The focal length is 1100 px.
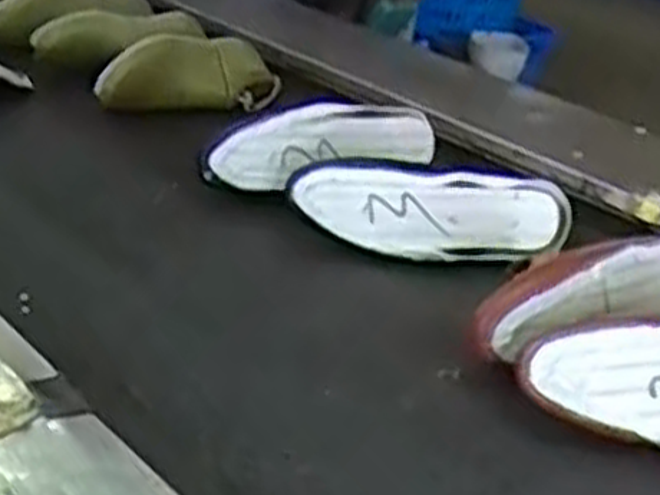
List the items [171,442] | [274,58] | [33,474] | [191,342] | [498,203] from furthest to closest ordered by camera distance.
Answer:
[274,58] > [498,203] > [191,342] > [171,442] > [33,474]

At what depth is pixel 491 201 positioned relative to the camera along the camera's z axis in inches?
41.73

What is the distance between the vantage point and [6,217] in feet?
3.419

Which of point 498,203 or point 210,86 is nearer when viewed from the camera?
point 498,203

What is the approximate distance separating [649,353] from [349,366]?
22.3cm

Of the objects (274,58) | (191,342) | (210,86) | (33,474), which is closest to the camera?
(33,474)

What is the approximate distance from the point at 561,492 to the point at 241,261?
40.1cm

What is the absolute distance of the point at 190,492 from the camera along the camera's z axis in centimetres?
70.9

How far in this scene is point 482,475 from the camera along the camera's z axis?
75.9cm

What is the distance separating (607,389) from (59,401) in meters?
0.388

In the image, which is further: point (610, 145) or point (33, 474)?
point (610, 145)

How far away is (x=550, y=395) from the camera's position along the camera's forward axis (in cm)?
81.2

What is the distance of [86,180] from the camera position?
112.9cm

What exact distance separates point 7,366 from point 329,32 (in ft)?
2.789

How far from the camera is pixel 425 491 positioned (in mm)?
732

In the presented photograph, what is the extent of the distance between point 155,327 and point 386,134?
1.207ft

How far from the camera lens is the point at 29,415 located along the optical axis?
683mm

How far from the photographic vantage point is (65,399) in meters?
0.702

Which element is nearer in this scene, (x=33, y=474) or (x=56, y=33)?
(x=33, y=474)

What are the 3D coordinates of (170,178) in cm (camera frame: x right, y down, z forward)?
(-16.8, -7.2, 114.4)

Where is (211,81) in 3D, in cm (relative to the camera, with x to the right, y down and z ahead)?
(-14.1, -19.9, 129.8)

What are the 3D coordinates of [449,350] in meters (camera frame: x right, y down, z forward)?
(0.097, 0.084, 0.904)

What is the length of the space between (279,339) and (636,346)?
0.277 meters
